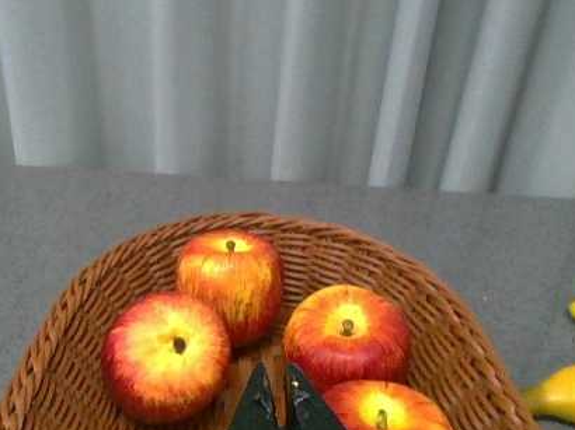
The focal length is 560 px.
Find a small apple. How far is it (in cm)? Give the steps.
Position in the image: (164, 350)
Endpoints: (119, 404), (212, 311)
Apparent size = √((212 - 119)² + (404 - 311)²) = 132 px
Real size ≈ 6.7 cm
Depth = focal length · real size / apparent size = 560 · 6.7 / 132 = 28.4 cm
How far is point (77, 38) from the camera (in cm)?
59.4
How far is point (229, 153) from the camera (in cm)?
65.8
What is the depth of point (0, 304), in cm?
42.6
